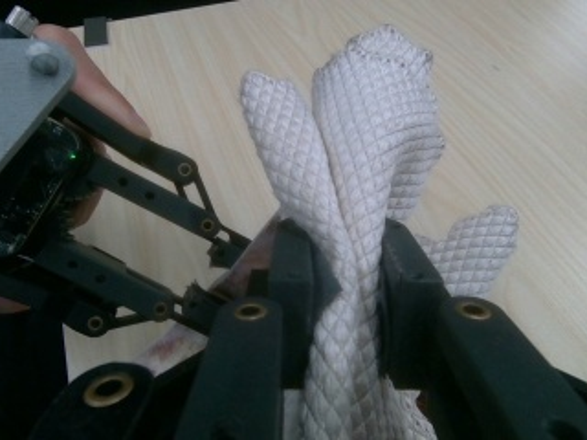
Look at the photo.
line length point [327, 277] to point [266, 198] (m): 0.197
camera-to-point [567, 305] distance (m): 0.241
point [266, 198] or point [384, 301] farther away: point [266, 198]
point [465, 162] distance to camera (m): 0.305
